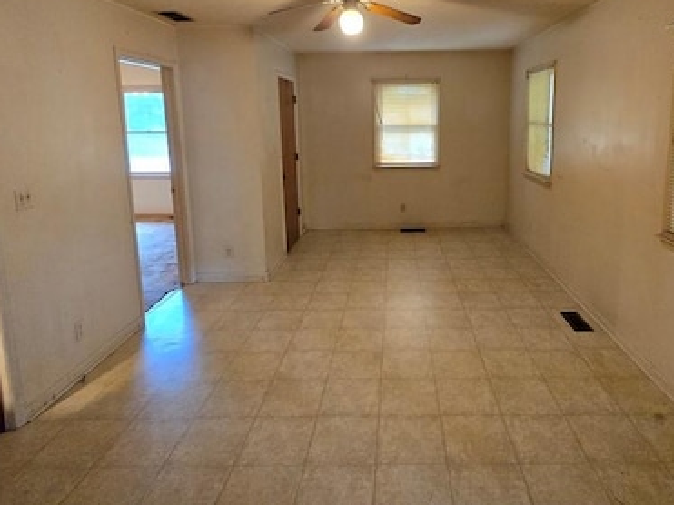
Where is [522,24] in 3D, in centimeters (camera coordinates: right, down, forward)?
(168, -206, 355)

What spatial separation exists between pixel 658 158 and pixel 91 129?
341cm

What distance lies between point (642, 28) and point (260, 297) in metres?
3.46

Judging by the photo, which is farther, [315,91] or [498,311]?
[315,91]

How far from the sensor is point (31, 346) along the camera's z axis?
2.63 m

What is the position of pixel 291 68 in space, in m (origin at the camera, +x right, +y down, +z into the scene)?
(-0.51, -2.25, 5.15)

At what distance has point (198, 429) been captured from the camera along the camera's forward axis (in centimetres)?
250

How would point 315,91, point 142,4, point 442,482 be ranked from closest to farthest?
1. point 442,482
2. point 142,4
3. point 315,91

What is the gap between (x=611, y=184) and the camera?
2.81 meters

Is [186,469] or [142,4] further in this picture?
[142,4]

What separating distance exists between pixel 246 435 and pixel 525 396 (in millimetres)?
1477

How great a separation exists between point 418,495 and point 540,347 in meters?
1.44

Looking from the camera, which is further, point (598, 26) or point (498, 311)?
point (498, 311)

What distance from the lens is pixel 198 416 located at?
260 cm

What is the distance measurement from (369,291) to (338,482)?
2.06 m

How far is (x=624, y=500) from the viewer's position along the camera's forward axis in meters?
1.83

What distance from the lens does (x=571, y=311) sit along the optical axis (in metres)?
3.39

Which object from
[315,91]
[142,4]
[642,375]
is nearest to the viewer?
[642,375]

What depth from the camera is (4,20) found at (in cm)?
223

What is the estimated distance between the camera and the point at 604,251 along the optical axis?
9.78 ft

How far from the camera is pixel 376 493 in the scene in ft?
6.58

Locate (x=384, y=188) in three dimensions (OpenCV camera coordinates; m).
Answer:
(0.68, -0.92, 5.88)

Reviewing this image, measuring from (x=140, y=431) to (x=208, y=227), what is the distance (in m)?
2.15
